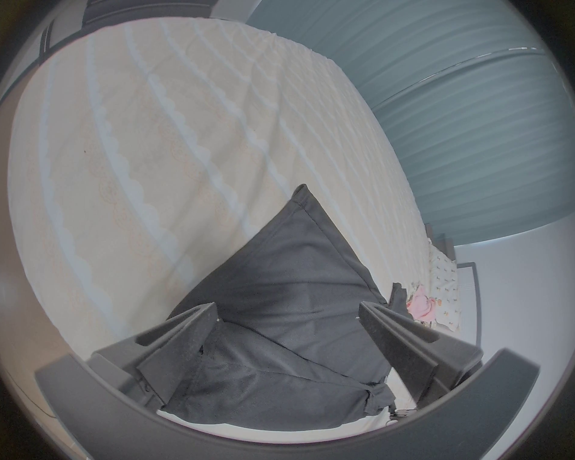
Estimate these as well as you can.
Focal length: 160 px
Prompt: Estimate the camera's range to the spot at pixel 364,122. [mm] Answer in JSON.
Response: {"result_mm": 567}

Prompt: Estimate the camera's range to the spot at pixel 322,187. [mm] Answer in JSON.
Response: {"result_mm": 258}

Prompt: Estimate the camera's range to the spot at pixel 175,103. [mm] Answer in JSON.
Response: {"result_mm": 129}

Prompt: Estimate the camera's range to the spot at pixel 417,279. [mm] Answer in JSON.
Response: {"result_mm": 632}

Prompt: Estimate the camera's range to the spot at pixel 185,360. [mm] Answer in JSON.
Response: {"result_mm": 54}

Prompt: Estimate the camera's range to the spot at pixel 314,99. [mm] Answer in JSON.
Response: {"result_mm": 329}

